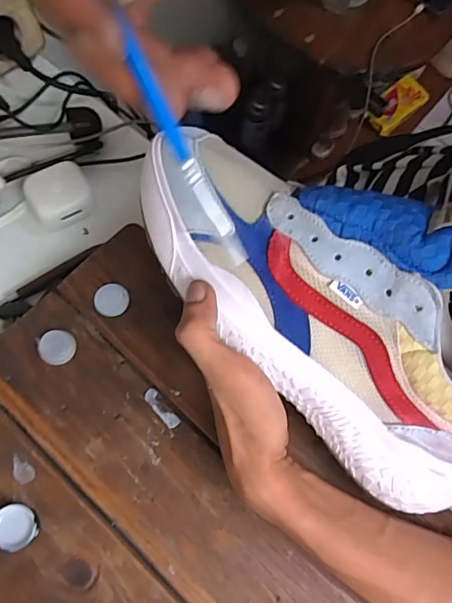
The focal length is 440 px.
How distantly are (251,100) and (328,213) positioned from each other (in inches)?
35.21

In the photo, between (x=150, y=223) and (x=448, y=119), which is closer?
(x=150, y=223)

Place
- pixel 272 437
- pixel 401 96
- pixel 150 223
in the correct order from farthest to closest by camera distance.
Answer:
pixel 401 96
pixel 150 223
pixel 272 437

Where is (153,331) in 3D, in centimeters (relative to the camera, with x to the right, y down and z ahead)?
(-5.9, 3.2, 35.7)

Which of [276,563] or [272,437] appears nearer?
[272,437]

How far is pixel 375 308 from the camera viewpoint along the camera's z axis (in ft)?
0.831

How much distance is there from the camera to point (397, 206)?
9.97 inches

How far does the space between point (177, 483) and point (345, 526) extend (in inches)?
4.86

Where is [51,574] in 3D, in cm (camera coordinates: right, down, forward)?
(-12.3, 19.4, 27.4)

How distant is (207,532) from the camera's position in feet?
0.964

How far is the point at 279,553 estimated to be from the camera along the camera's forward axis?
0.293 metres

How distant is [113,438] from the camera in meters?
0.317

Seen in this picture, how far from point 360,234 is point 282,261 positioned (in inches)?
1.72

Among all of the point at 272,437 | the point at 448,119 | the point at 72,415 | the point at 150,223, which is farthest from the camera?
the point at 448,119

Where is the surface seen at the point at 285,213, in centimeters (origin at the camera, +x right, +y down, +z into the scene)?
(3.3, -4.3, 26.6)

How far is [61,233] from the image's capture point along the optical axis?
1.409 feet

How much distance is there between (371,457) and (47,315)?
0.861 feet

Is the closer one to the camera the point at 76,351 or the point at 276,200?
the point at 276,200

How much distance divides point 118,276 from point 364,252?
201 mm

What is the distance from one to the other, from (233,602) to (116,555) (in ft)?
0.296

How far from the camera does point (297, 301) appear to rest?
10.16 inches

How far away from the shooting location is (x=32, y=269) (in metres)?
0.415

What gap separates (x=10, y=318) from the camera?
1.245ft
